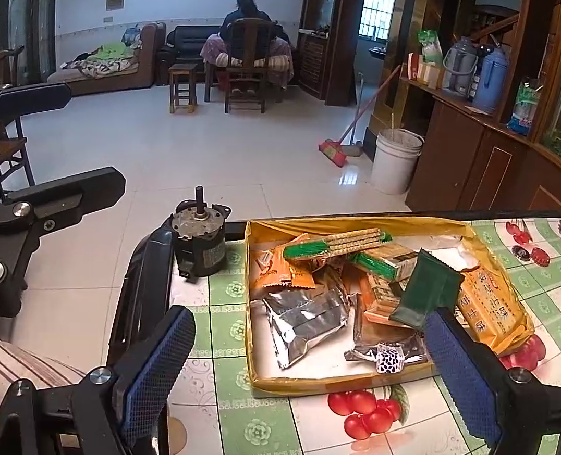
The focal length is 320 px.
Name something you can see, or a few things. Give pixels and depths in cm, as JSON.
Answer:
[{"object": "dark green pouch", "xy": [427, 290], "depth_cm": 24.7}, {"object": "large yellow pack", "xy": [492, 313], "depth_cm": 24.3}, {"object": "shallow yellow tray", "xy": [266, 381], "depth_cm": 21.5}, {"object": "small grey motor", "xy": [198, 240], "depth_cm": 30.6}, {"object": "white bucket", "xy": [396, 160], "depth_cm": 187.7}]

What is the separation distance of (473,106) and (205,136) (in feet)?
6.708

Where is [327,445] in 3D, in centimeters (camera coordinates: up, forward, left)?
(-16.6, 20.1, -3.2)

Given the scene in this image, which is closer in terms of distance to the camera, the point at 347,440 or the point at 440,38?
the point at 347,440

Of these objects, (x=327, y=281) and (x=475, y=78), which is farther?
(x=475, y=78)

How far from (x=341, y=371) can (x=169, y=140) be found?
8.415 feet

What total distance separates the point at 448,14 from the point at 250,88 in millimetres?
2212

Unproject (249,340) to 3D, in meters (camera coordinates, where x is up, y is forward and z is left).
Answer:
(-0.087, 0.236, 0.024)

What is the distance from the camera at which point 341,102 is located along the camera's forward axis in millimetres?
3682

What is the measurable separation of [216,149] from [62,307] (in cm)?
164.5

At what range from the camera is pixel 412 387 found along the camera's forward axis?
24.2cm

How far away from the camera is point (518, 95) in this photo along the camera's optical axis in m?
1.123

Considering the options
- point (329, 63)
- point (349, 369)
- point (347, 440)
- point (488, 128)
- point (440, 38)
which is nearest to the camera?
point (347, 440)

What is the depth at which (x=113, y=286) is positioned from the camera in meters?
1.266

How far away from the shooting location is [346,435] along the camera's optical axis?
0.682ft

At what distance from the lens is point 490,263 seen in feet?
1.089

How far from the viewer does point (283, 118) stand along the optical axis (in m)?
3.067

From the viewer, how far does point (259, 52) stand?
2.893 m
